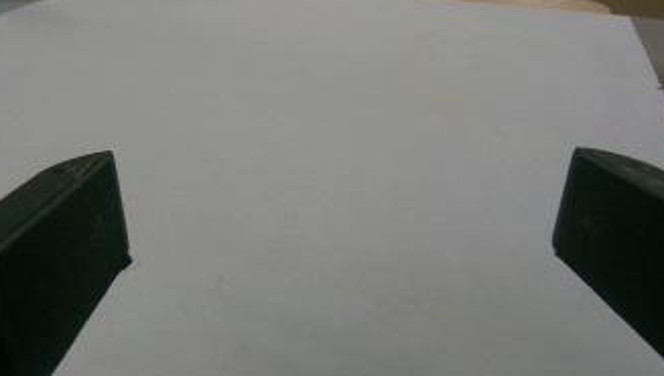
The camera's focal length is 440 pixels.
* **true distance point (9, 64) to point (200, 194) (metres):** 0.218
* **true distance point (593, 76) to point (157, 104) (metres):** 0.261
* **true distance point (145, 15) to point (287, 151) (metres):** 0.240
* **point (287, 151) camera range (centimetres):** 21.8
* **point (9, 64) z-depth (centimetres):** 29.7
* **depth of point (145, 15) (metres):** 0.365
